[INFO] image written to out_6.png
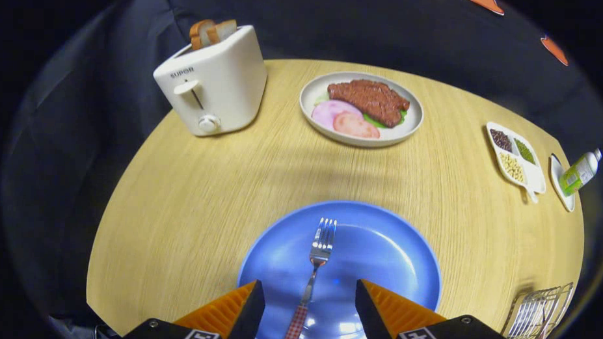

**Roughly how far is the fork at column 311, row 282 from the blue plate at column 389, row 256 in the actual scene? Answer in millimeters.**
Approximately 87 millimetres.

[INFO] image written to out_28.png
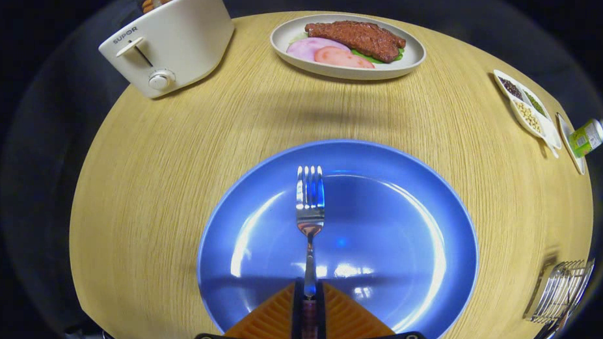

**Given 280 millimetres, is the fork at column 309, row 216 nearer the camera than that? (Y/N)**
Y.

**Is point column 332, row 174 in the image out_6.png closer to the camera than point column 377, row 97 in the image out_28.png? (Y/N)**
N.

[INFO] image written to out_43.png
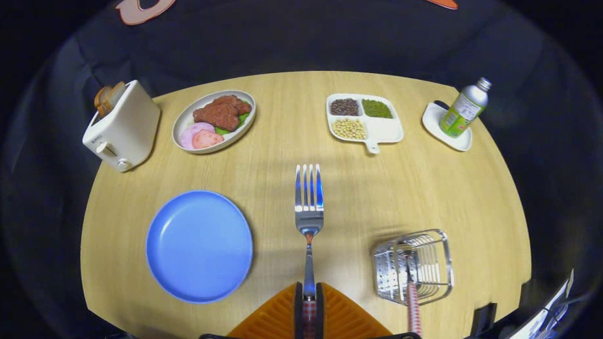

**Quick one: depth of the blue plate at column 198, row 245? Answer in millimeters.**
Approximately 296 millimetres.

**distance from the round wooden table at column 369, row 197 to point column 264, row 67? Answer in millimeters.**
Approximately 587 millimetres.

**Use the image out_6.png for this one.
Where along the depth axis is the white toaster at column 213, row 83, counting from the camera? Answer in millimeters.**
Approximately 231 millimetres.

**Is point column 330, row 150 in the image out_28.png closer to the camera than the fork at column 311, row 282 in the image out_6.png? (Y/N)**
Y.

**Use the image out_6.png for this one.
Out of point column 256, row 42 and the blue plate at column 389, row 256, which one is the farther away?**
Point column 256, row 42.

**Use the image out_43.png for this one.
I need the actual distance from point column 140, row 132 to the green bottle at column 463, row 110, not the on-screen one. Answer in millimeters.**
Approximately 692 millimetres.

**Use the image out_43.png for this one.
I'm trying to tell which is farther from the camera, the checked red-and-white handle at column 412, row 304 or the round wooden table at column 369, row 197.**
The round wooden table.

